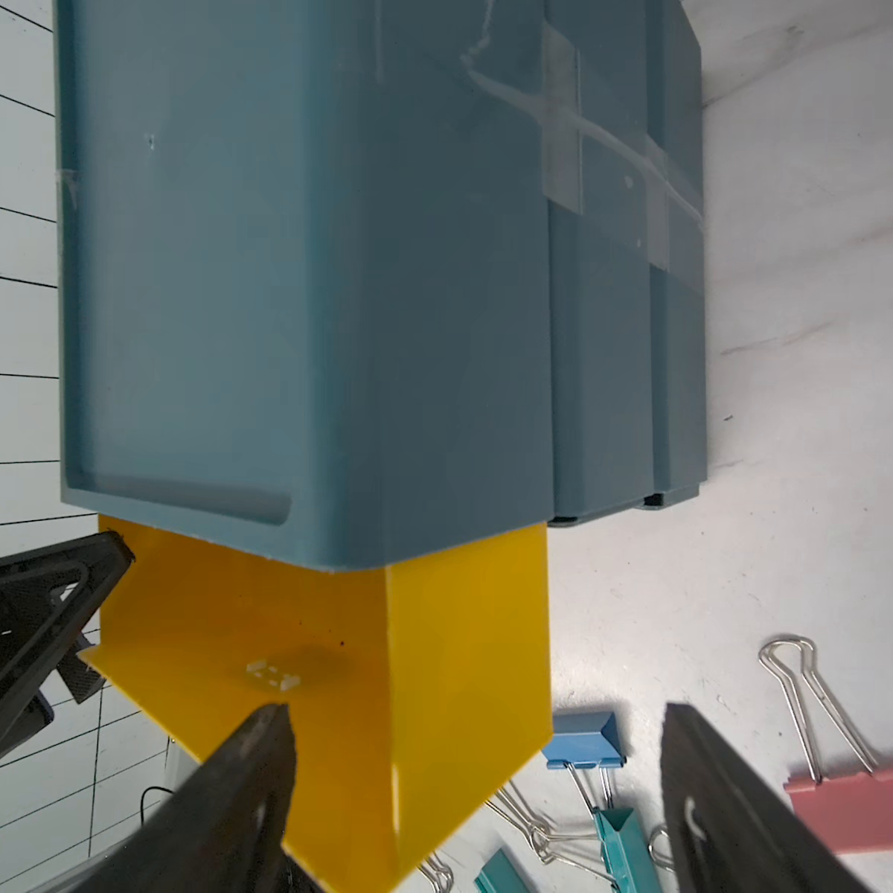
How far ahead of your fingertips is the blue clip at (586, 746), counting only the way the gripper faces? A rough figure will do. 5 inches.
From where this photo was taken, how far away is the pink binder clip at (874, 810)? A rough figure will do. 8 inches.
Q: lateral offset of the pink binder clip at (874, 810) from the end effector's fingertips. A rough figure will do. Right by 7 inches.
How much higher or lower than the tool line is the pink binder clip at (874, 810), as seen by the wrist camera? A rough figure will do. Down by 5 inches.
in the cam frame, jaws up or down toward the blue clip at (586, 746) Down.
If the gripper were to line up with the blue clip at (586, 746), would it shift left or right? Right.
